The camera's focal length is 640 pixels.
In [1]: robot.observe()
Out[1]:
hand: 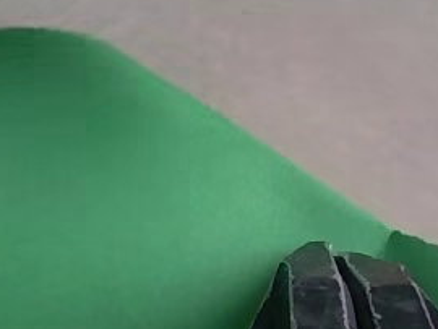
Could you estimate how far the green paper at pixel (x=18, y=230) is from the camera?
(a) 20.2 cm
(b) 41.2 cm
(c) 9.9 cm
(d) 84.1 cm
c
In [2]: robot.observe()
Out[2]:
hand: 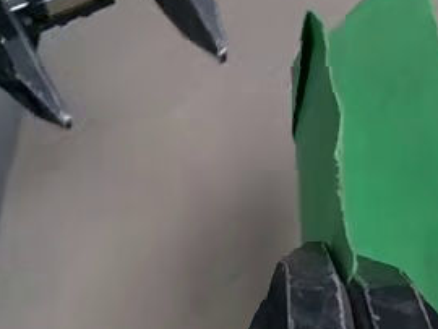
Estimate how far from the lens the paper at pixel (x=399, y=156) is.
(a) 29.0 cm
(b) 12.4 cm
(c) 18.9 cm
b
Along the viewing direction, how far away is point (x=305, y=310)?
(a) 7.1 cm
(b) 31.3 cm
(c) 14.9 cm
a
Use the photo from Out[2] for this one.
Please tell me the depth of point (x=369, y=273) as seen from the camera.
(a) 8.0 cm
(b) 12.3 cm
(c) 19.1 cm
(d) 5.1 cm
a
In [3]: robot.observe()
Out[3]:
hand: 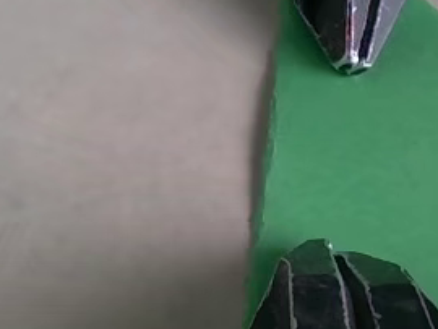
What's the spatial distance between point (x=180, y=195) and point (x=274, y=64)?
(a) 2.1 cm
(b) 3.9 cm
b
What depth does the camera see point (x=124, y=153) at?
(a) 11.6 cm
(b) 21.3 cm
a
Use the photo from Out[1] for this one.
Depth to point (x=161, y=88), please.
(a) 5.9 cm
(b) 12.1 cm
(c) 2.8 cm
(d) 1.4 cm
b
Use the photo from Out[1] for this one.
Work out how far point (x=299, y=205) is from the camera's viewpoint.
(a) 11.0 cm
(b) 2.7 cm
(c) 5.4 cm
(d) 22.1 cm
a
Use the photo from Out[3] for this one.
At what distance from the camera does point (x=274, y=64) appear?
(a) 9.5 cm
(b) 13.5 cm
b
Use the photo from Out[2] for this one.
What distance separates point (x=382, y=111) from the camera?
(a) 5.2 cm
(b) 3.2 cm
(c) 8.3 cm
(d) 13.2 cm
d
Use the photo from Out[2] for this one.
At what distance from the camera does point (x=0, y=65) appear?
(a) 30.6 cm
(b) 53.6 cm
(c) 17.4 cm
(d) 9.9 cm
c
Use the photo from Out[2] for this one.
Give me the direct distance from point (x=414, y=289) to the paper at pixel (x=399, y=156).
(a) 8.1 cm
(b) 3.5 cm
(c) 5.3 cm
c
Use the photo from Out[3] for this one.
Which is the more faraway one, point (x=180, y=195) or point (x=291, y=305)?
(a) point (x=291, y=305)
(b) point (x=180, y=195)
b
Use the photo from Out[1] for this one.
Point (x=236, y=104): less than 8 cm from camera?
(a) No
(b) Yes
a
